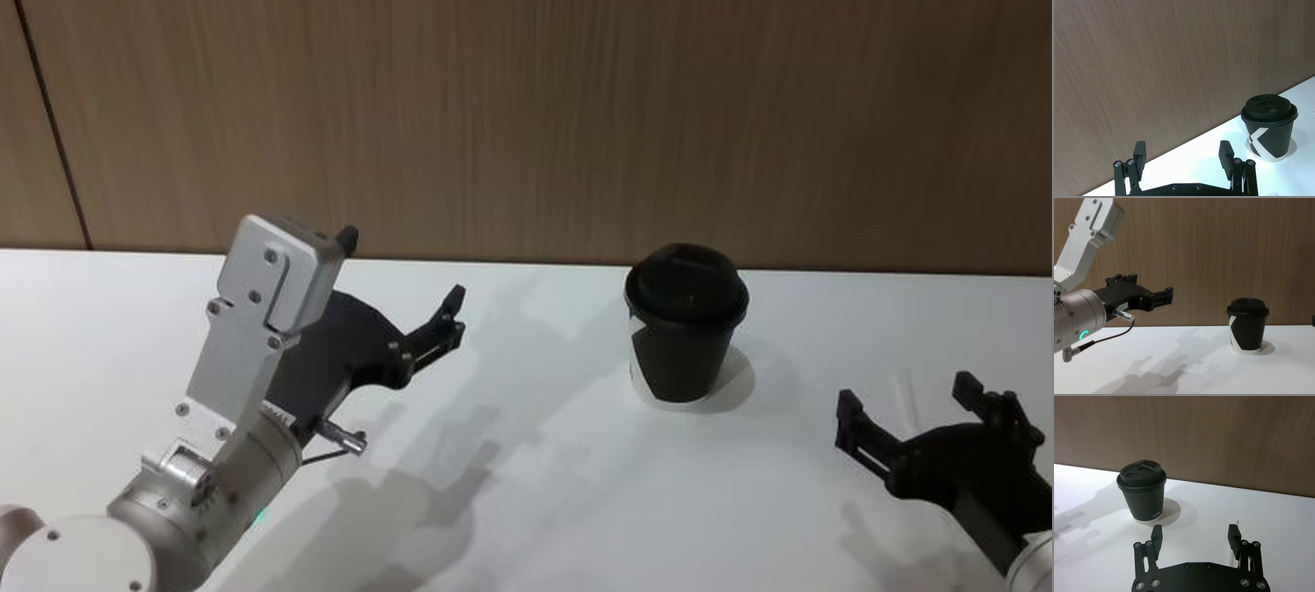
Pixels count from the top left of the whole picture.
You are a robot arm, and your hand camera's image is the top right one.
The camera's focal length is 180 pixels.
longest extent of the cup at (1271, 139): 12 centimeters.
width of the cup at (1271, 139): 8 centimeters.
